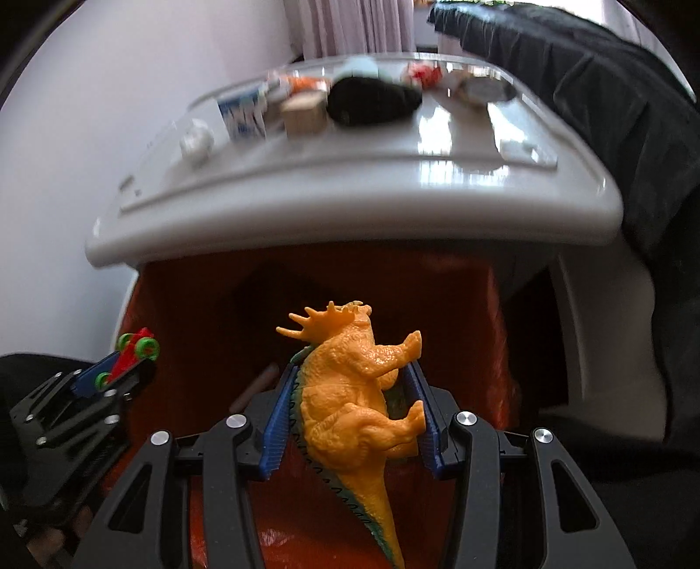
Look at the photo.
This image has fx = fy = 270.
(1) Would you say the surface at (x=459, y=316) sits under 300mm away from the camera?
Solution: Yes.
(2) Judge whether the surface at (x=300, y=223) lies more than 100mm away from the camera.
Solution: Yes.
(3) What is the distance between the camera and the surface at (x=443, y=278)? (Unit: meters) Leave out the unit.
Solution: 0.208
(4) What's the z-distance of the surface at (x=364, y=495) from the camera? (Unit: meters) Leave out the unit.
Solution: 0.077
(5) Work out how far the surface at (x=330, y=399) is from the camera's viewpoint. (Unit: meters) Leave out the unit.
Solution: 0.085
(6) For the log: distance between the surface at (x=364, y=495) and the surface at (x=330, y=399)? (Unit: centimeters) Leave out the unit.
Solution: 3.9
